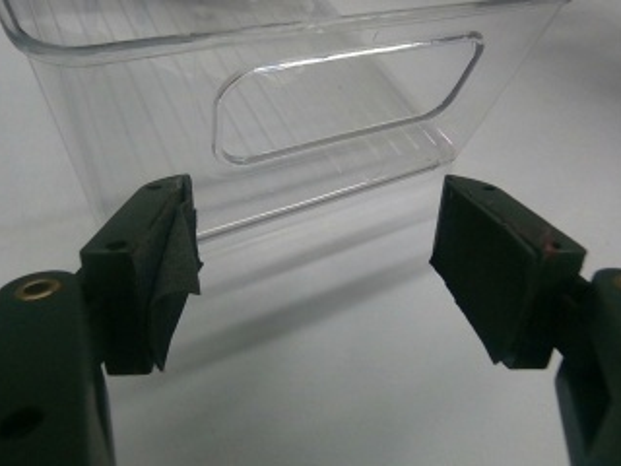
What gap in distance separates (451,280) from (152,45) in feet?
0.271

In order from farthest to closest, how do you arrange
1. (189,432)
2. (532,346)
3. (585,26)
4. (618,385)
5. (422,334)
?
1. (585,26)
2. (422,334)
3. (189,432)
4. (532,346)
5. (618,385)

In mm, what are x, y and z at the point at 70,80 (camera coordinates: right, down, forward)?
(-45, -29, 77)

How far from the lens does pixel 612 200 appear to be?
204 millimetres

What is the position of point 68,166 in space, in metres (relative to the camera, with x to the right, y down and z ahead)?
(-0.088, -0.024, 0.150)

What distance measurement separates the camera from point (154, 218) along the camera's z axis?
80mm

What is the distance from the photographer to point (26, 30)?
18.2cm

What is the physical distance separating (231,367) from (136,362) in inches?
2.05

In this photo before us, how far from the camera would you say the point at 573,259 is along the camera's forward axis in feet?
0.248

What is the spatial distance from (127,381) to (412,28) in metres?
0.122

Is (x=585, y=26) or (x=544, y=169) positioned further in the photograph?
(x=585, y=26)

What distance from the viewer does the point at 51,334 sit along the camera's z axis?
6.0 centimetres

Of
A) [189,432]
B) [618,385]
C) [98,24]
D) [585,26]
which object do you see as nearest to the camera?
[618,385]

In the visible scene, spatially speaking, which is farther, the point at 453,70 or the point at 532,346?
the point at 453,70

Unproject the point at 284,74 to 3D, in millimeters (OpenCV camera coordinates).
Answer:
(-13, -77, 203)

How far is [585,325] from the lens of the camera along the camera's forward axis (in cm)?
7.4

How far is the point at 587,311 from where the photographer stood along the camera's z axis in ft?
0.244

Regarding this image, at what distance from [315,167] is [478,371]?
0.317 feet

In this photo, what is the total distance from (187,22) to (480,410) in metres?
0.214

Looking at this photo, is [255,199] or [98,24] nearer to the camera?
[255,199]

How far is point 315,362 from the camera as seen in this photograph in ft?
0.431

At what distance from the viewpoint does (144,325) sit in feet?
0.243

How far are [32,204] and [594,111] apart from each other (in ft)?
0.932
